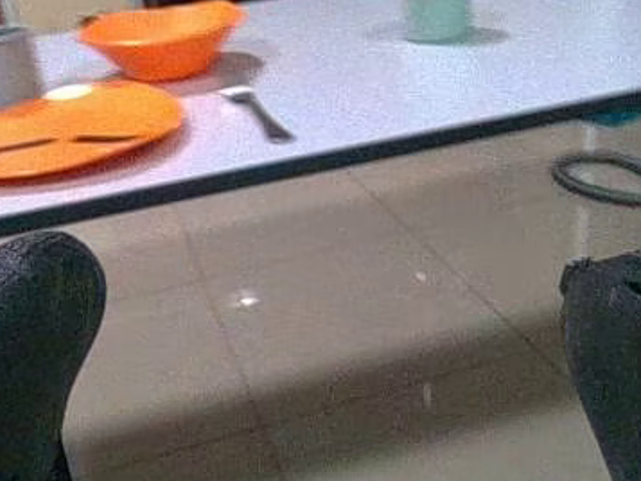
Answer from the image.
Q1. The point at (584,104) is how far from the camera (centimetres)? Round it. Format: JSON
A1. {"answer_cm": 57}

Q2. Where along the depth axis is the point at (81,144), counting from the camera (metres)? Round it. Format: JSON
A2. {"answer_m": 0.56}

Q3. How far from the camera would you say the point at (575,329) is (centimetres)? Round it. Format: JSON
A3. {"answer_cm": 10}

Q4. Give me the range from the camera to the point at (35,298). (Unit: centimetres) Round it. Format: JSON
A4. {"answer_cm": 8}

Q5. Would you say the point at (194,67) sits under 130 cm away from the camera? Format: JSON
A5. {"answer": true}

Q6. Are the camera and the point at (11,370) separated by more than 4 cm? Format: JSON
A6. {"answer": true}

